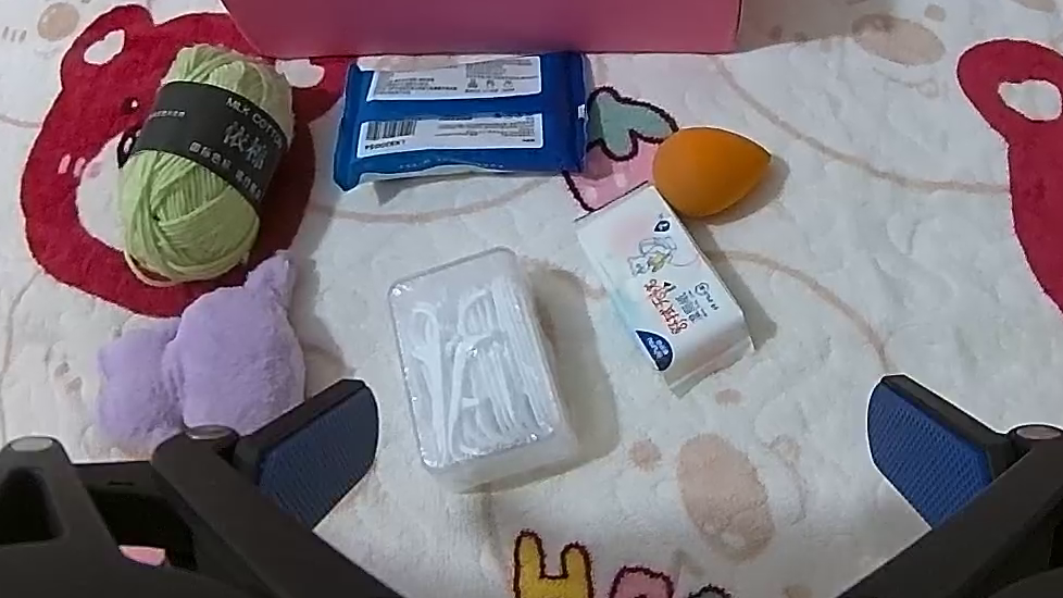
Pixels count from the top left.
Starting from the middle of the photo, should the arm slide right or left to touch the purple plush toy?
Left.
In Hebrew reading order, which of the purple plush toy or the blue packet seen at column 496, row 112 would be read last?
The purple plush toy.
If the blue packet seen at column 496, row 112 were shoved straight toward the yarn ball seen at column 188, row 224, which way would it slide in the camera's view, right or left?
Left.
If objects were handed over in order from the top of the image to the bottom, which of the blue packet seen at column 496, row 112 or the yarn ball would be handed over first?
The blue packet.
